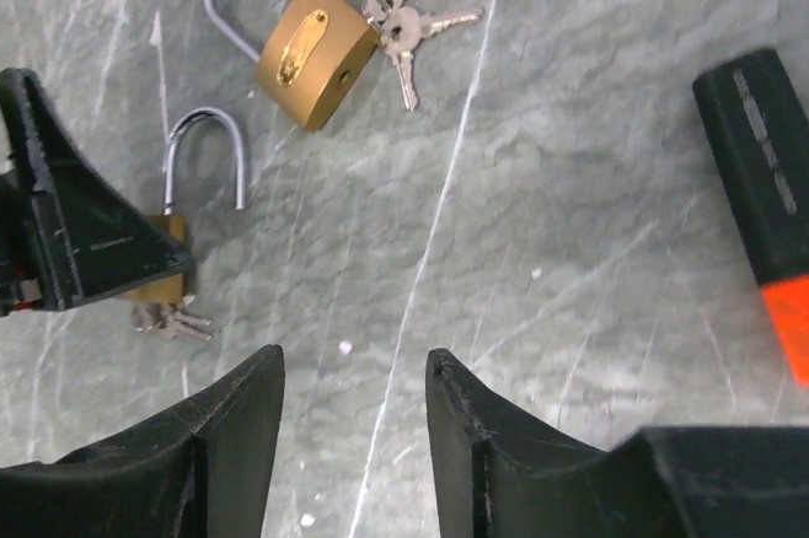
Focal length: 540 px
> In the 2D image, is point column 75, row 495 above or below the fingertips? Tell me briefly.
In the 2D image, point column 75, row 495 is below the fingertips.
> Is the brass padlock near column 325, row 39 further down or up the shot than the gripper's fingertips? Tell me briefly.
In the shot, the brass padlock near column 325, row 39 appears further up.
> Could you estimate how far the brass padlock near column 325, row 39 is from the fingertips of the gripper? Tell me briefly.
The fingertips are 164 mm from the brass padlock near column 325, row 39.
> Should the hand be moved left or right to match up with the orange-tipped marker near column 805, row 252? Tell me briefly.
right
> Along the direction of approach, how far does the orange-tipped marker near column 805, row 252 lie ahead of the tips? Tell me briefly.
29 mm or so.
